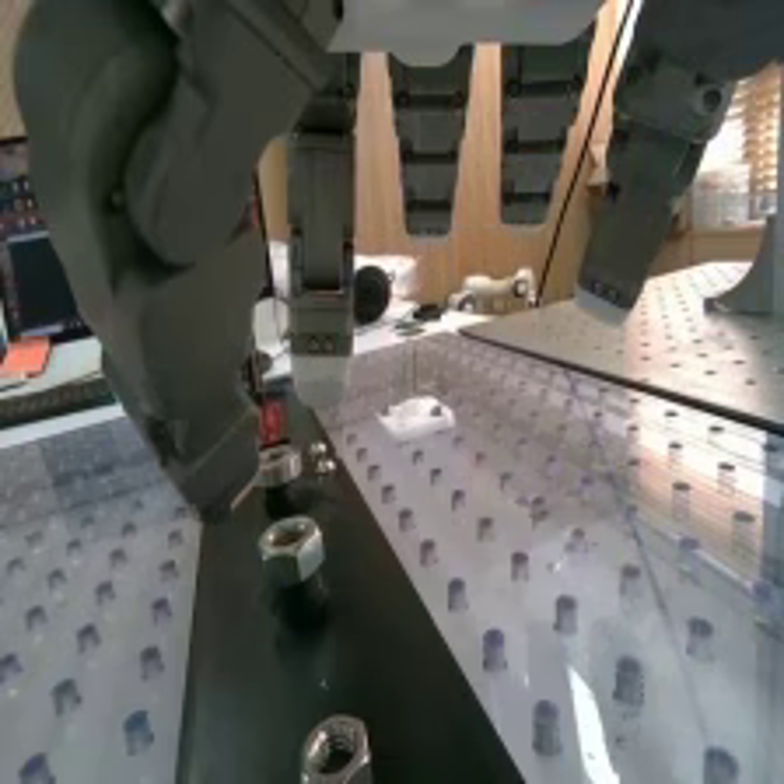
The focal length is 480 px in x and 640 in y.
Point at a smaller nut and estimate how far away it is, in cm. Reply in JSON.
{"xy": [337, 754], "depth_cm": 9.2}
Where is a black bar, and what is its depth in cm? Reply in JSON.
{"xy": [243, 673], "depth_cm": 13.3}
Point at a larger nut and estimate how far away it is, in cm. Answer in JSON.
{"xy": [292, 551], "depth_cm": 14.3}
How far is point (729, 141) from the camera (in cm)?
252.9
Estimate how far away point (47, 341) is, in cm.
98.6
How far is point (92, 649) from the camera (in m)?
0.165
